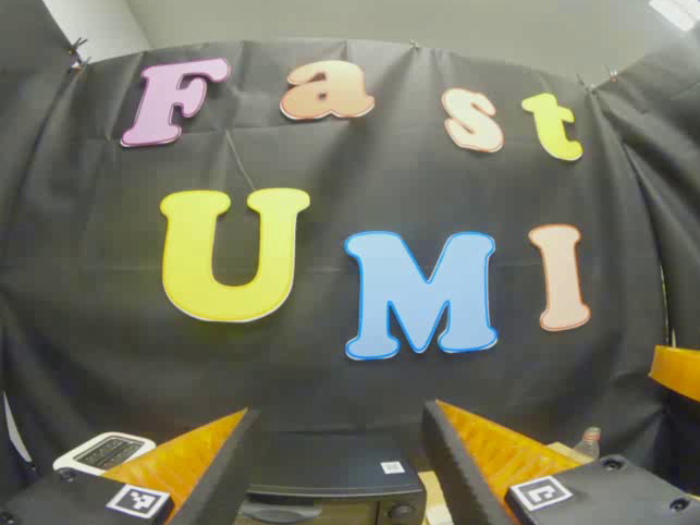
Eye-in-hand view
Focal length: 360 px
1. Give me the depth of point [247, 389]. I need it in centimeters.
About 69.5 cm.
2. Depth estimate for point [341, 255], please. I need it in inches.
About 30.8 in.
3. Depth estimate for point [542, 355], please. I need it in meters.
About 0.786 m.
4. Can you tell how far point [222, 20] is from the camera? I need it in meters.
About 1.774 m.
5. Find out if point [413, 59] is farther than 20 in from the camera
Yes.
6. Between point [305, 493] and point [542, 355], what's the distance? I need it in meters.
About 0.704 m.
